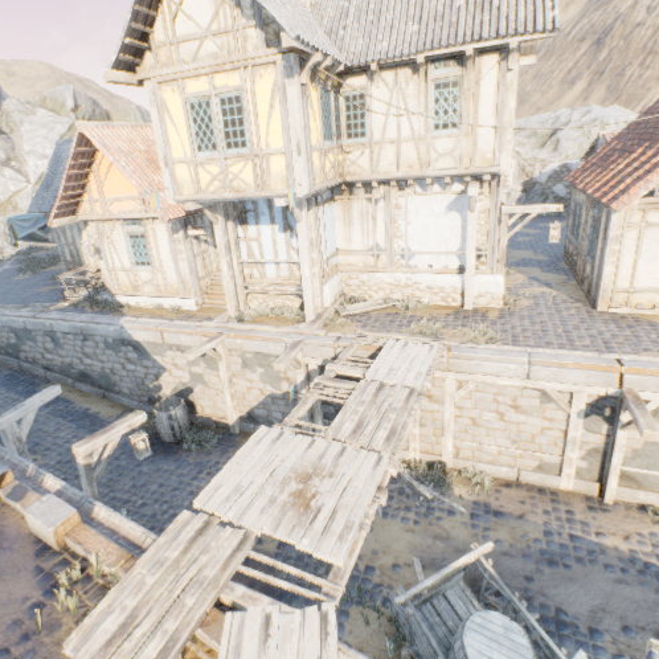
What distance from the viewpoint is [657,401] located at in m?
9.36

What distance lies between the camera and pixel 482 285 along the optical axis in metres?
13.0

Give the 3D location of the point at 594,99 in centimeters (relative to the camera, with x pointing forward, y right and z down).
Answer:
(5376, 3355, -2928)

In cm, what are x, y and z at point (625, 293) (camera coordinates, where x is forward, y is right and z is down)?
(1196, 805, -104)

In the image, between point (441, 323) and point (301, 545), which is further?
point (441, 323)

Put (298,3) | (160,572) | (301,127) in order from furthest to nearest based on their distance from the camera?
(298,3) > (301,127) > (160,572)

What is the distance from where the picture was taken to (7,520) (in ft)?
21.6

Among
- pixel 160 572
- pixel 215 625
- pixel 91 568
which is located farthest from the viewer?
pixel 91 568

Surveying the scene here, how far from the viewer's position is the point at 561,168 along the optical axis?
2492 cm

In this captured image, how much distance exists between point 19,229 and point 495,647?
24496 millimetres

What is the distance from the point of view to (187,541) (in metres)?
5.75

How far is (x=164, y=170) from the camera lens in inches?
430

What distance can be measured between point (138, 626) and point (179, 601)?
0.46 metres

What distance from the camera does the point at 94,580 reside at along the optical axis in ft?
18.4

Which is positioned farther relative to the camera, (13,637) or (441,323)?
(441,323)

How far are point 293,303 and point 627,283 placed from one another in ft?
31.1

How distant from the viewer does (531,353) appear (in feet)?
33.1

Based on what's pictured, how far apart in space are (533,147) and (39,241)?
31.3 metres

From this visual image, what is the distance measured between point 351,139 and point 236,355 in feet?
23.6

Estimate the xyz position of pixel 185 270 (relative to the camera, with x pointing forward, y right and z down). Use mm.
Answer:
(14419, -5029, -2079)

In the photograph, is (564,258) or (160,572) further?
(564,258)

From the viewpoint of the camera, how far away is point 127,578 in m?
5.27

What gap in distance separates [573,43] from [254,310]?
267 ft
